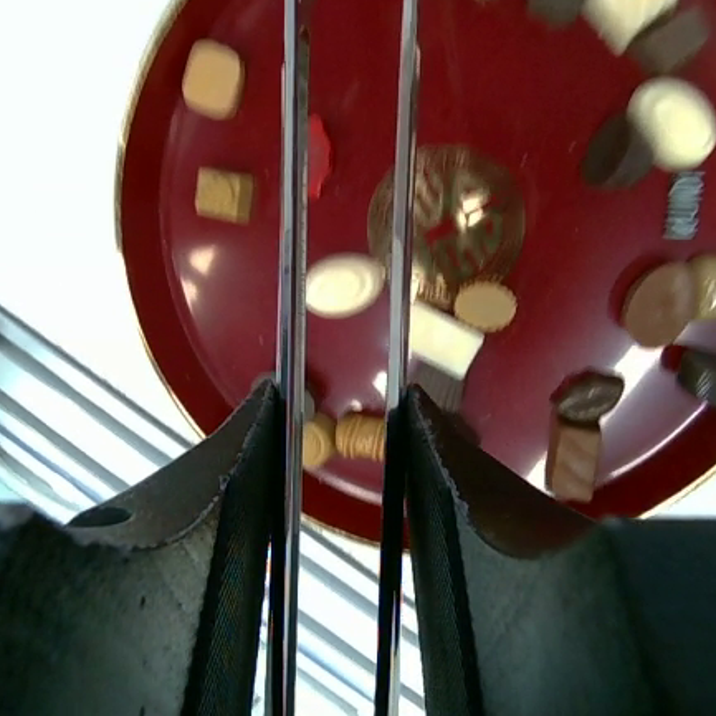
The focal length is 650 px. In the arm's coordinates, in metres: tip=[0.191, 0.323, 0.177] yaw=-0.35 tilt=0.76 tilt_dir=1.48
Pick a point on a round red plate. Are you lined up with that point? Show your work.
Round red plate: pixel (518, 91)
Where the gripper would land, going straight down: (421, 314)
Gap right in the picture ≈ 0.037 m
Gap up in the picture ≈ 0.095 m
Picture right, in the arm's axes = (cos(yaw), sin(yaw)) = (cos(-0.35), sin(-0.35)) = (0.939, -0.343)
Picture up, in the arm's axes = (-sin(yaw), cos(yaw)) = (0.343, 0.939)
Move = gap right · picture right + gap up · picture up = 0.037 · (0.939, -0.343) + 0.095 · (0.343, 0.939) = (0.067, 0.077) m
Target = tip + move = (0.191, 0.323) + (0.067, 0.077) = (0.258, 0.400) m
Length of the move = √(0.067² + 0.077²) = 0.102 m
Lined up (within 0.02 m)? 0.102 ≥ 0.02, so no
